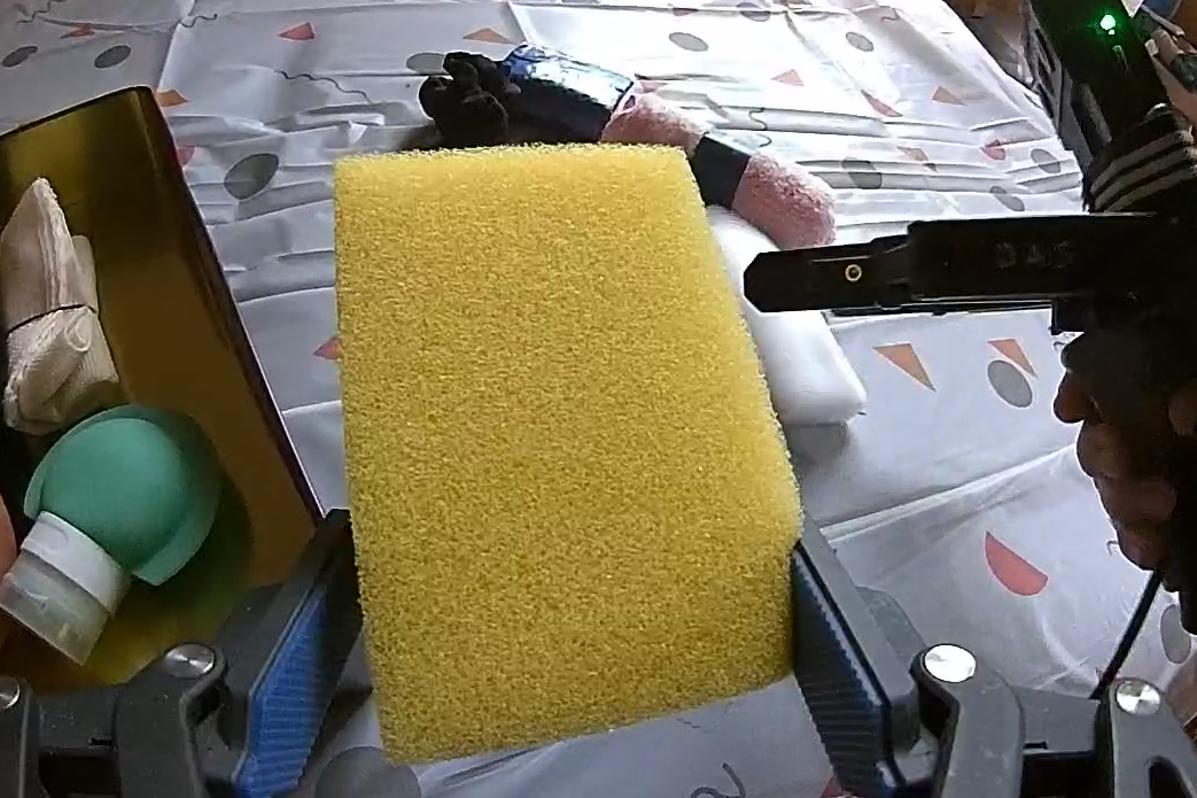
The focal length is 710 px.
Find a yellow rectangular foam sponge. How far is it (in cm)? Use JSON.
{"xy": [572, 489], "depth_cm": 10.0}
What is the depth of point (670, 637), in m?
0.09
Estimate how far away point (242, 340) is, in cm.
19.5
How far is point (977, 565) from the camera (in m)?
0.25
